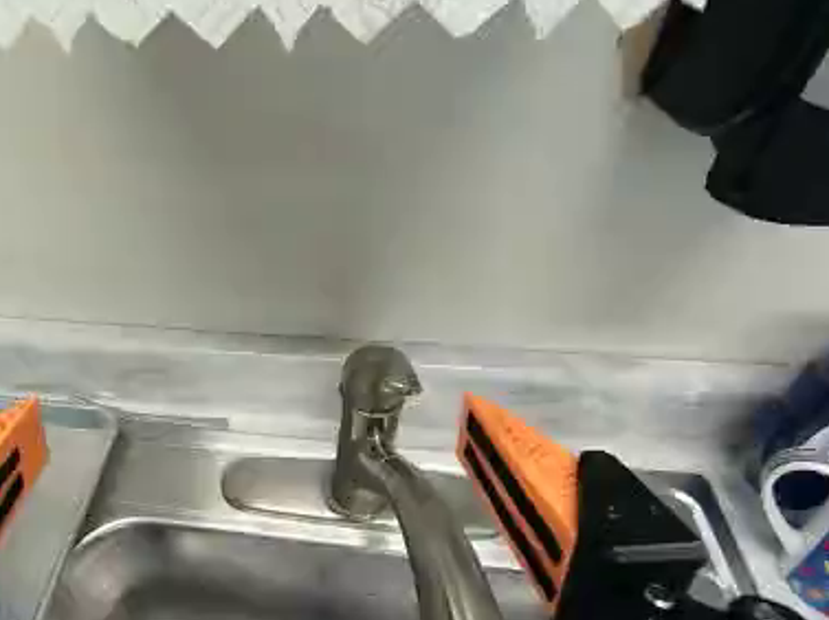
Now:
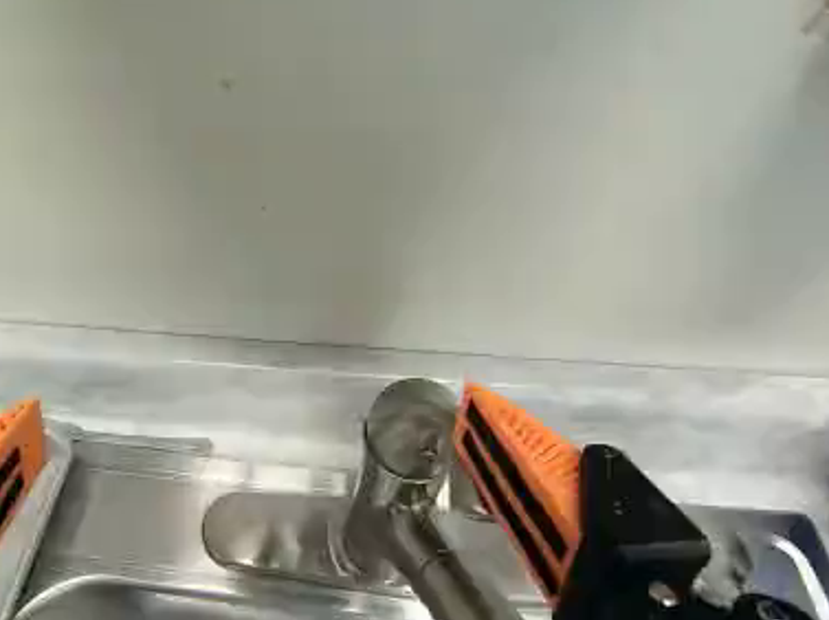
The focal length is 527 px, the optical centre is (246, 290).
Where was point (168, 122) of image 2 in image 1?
[203, 171]
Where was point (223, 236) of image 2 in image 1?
[239, 252]
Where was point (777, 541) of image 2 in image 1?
[678, 495]
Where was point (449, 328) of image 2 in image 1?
[409, 322]
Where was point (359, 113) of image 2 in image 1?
[332, 166]
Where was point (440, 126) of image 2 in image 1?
[387, 174]
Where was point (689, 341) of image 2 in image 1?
[589, 331]
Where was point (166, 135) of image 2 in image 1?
[201, 180]
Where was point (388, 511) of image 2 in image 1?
[359, 445]
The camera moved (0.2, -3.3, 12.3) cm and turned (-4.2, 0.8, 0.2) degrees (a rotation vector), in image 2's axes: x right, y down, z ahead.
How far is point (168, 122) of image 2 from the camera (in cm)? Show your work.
In image 1: (203, 171)
Lens distortion: small
Corrected for the turn = (203, 171) rotated by (4.2, -0.8, -0.2) degrees = (194, 130)
Shift in x = 194 − 168 = 26 px
Pixels from centre = 194 − 246 = -52 px
Depth = (focal length × move right − pixels from centre × move ahead) ÷ shift = (527 × 0.2 − (-52) × 12.3) ÷ 26 = (105.4 − (-639.6)) ÷ 26 = 745 ÷ 26 = 28.7 cm
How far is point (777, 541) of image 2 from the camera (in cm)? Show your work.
In image 1: (678, 495)
Lens distortion: too large to triangulate
Estimated depth ≈ 37.3 cm
